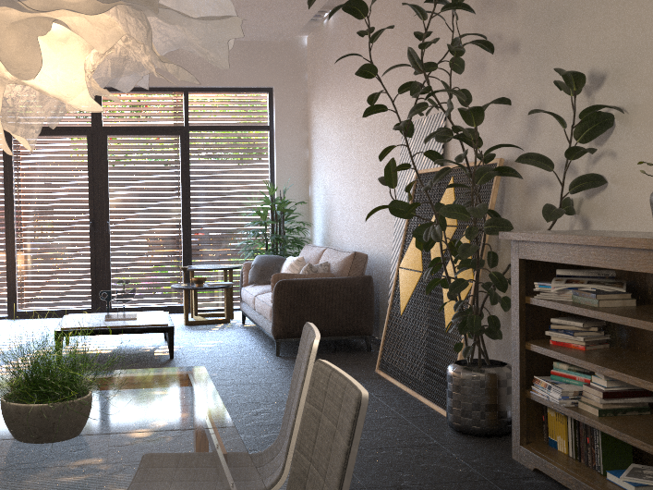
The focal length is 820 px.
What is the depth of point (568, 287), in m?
3.96
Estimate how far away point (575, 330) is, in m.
3.99
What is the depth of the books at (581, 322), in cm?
398.4
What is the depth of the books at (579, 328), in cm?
399.1
